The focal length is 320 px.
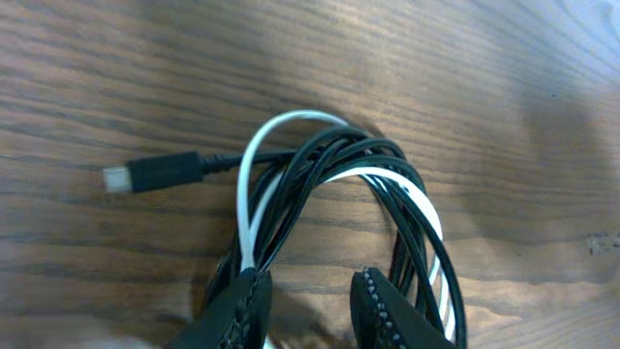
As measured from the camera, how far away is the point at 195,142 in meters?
0.120

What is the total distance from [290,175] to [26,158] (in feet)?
0.272

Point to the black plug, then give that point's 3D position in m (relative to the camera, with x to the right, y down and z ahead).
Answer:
[155, 174], at (-0.056, 0.000, 0.111)

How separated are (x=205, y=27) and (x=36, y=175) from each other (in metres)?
0.079

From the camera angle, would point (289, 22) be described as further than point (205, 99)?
Yes

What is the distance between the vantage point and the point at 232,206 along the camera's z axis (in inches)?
4.88

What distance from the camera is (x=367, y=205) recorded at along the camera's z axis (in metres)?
0.155

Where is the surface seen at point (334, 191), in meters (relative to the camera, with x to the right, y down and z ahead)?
(0.010, 0.008, 0.147)

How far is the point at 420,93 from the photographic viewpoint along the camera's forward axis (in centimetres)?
18.1

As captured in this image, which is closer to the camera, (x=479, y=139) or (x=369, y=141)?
(x=369, y=141)

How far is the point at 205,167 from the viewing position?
12.0cm

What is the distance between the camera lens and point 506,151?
214mm

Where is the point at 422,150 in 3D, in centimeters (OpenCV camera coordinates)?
(6.2, -1.4, 17.7)

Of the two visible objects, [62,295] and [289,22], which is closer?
[62,295]

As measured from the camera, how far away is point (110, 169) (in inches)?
4.17

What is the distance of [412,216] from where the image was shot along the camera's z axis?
0.152m

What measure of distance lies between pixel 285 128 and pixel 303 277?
2.56 inches

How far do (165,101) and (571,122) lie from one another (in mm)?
310
